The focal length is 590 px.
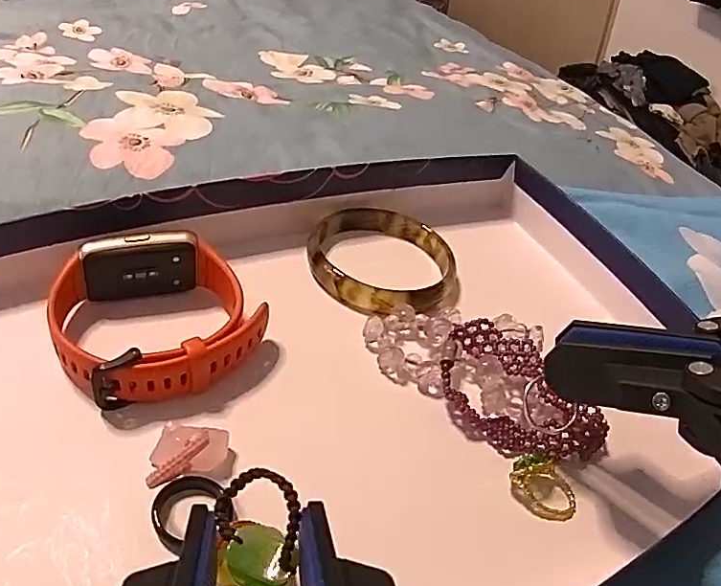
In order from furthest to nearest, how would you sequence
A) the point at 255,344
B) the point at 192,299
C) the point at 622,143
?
the point at 622,143 → the point at 192,299 → the point at 255,344

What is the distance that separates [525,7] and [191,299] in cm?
230.8

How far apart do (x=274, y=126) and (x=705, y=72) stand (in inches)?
62.79

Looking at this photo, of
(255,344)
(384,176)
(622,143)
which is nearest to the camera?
(255,344)

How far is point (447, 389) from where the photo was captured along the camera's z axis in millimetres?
192

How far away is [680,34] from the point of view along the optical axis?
151.6 centimetres

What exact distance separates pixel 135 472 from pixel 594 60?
2123mm

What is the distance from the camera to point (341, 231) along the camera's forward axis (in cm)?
26.1

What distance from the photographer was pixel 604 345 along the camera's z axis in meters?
0.16

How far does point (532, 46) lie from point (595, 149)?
1674 millimetres

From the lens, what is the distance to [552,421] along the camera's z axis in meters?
0.19

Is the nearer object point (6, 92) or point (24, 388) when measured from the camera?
point (24, 388)

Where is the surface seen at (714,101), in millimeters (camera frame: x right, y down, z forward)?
(1056, -586, 1440)

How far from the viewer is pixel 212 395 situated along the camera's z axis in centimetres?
17.8

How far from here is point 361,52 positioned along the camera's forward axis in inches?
33.38

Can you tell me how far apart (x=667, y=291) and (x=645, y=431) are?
63 mm

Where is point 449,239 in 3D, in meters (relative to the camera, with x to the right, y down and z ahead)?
(0.042, -0.025, 0.275)

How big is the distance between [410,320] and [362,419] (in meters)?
0.05

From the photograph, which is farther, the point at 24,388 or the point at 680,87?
the point at 680,87

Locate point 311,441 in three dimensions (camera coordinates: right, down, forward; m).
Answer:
(-0.014, 0.045, 0.173)

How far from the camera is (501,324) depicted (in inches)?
8.79

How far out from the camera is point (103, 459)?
0.500ft

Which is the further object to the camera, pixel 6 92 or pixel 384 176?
pixel 6 92
